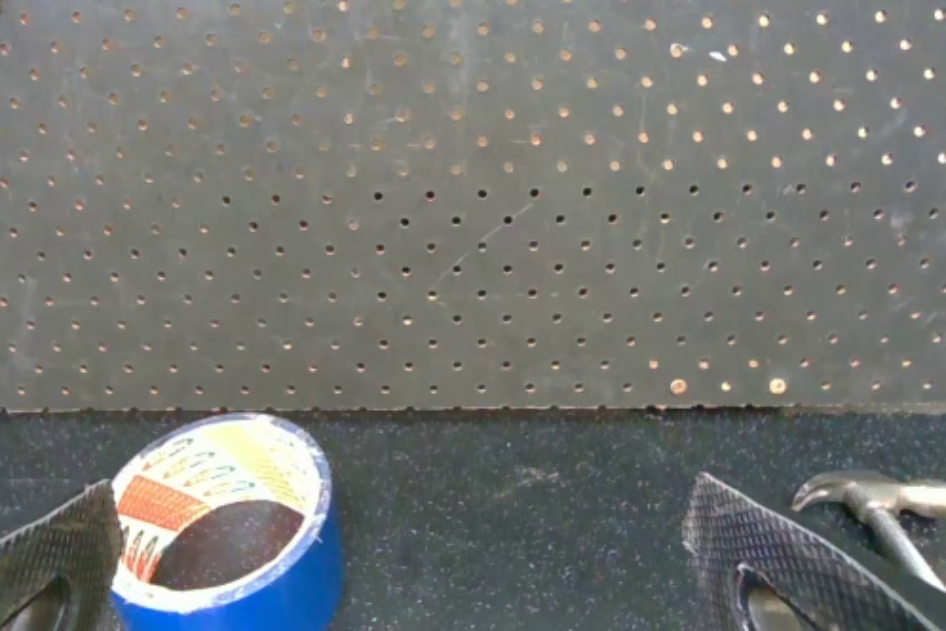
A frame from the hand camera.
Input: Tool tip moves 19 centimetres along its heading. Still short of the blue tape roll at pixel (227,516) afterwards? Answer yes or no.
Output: no
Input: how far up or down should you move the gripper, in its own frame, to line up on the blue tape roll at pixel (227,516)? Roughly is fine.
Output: down: 15 centimetres
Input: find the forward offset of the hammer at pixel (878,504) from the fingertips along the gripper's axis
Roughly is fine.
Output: 12 centimetres
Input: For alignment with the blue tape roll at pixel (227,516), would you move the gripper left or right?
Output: left
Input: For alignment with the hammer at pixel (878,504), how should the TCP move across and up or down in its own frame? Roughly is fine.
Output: right: 20 centimetres / down: 13 centimetres
